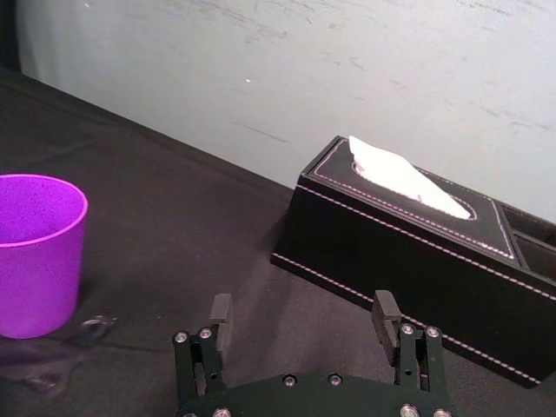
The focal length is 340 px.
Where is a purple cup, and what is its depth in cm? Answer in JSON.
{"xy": [35, 252], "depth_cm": 16.1}
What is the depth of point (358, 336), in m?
0.273
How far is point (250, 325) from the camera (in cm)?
25.3
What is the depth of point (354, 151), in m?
0.298
